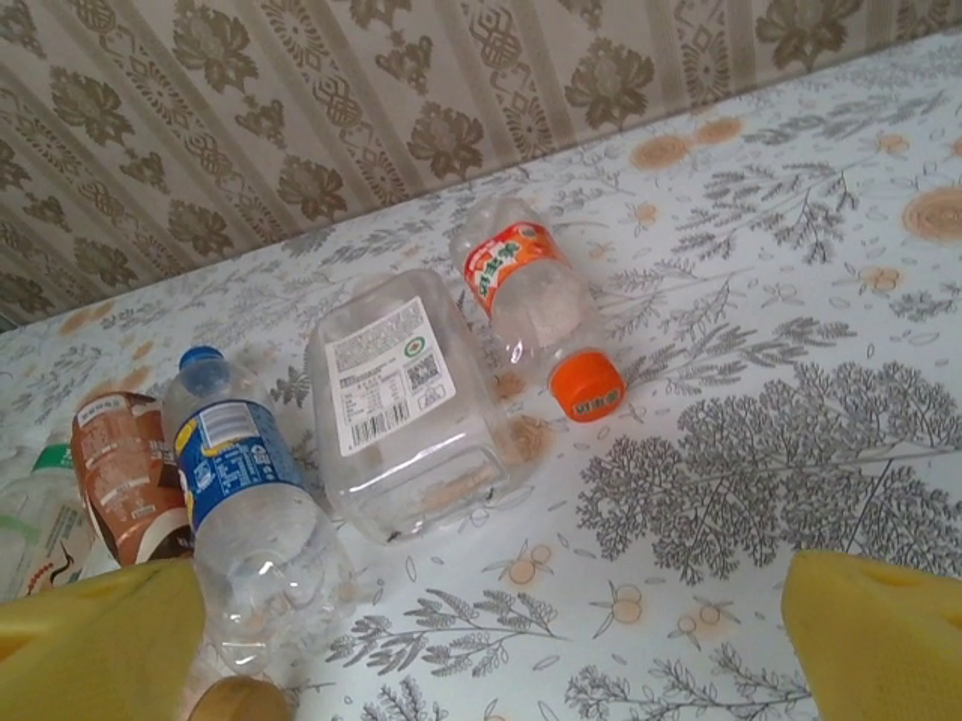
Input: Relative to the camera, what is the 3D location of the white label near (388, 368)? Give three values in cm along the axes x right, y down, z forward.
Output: (-4.9, 0.4, 29.6)
